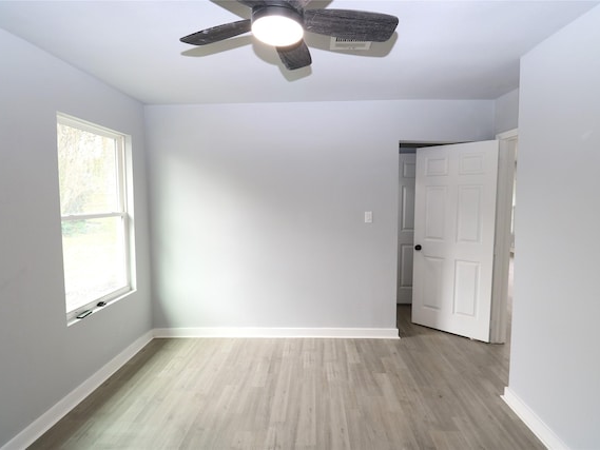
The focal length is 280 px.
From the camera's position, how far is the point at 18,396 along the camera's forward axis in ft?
5.53

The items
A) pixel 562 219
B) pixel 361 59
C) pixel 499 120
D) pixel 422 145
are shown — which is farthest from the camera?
pixel 422 145

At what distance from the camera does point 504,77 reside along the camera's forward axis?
2223mm

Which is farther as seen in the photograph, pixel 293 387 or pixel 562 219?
pixel 293 387

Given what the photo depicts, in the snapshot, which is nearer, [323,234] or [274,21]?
[274,21]

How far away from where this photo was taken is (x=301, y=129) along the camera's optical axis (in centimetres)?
287

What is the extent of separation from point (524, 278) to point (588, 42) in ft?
4.46

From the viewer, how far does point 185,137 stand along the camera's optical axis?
292 cm

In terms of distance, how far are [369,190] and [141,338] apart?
2732 mm

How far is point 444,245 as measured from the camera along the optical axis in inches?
117

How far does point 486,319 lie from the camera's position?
2.78 meters

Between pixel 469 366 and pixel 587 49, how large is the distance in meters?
2.35

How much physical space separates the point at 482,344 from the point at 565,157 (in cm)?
203

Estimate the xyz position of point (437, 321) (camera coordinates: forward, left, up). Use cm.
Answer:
(309, -151, -106)

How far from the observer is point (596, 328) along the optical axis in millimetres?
1378

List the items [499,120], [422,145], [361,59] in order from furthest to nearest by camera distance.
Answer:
[422,145] → [499,120] → [361,59]

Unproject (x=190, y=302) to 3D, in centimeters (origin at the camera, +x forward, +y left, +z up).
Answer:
(304, 116, -82)

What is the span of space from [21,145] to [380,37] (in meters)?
2.08

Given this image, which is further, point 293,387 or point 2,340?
point 293,387

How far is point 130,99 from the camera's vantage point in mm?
2694

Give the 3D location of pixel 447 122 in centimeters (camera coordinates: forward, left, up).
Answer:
(282, -148, 103)

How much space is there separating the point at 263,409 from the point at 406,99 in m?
2.95

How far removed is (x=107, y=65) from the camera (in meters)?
2.07
